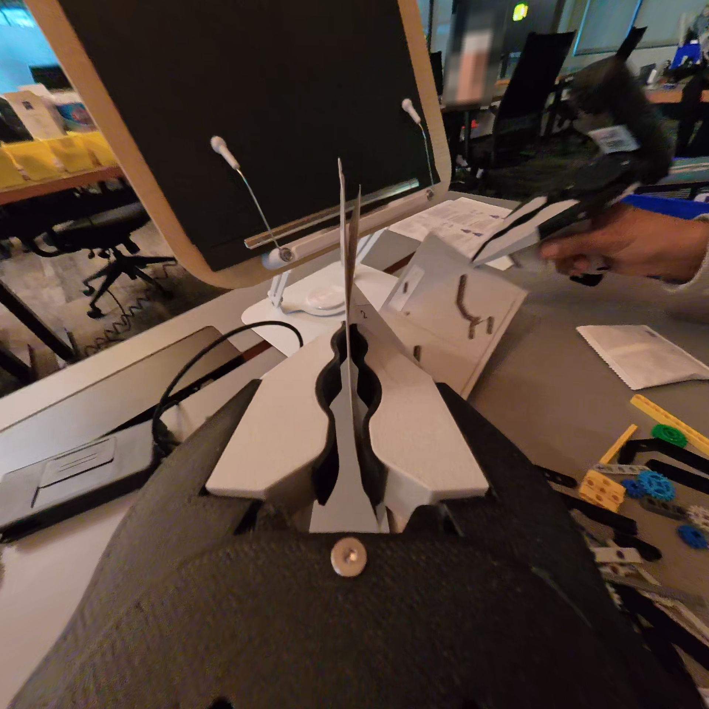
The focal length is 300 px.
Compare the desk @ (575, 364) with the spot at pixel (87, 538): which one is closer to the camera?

the spot at pixel (87, 538)

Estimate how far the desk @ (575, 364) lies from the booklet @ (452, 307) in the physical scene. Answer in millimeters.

145 millimeters

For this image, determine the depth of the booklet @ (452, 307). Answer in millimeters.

320 millimeters

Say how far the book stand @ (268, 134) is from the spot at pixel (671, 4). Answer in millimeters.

7556 millimeters

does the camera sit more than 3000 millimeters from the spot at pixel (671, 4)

yes

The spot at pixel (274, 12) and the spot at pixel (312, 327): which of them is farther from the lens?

the spot at pixel (312, 327)

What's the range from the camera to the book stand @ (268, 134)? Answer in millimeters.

245 millimeters

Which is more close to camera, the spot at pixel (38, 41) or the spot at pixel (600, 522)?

the spot at pixel (600, 522)

